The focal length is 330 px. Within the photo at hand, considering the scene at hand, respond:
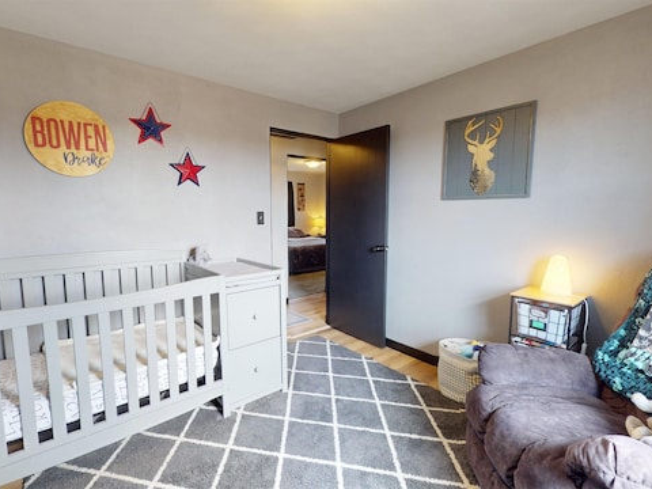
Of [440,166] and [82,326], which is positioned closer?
[82,326]

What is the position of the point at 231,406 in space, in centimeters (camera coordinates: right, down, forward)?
(-58, 98, 196)

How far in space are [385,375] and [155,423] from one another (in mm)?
1548

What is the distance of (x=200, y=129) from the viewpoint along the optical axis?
243 centimetres

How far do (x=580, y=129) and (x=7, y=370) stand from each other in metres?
3.33

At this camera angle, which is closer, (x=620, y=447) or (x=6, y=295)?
(x=620, y=447)

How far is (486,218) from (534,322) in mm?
753

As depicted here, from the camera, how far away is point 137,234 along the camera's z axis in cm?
221

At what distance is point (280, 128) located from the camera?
2.89 meters

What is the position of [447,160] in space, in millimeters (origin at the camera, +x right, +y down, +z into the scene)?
(897, -622, 2477)

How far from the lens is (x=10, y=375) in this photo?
156cm

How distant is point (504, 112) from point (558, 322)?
4.36 feet

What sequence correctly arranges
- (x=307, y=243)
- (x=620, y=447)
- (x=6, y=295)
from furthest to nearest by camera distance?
(x=307, y=243)
(x=6, y=295)
(x=620, y=447)

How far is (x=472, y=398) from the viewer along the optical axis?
1.50 m

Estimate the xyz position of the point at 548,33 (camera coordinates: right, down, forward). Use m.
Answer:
(1.24, -1.19, 1.90)

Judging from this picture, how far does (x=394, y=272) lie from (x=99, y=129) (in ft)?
7.98

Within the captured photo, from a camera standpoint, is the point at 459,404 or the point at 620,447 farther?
the point at 459,404

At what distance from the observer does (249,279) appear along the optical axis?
78.4 inches

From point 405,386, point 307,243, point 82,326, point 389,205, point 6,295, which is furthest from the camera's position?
point 307,243

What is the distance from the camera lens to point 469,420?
59.5 inches

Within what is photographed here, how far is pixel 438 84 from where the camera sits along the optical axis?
2.50 metres

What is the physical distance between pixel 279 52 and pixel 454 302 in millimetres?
2124

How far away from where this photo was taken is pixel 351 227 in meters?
3.14
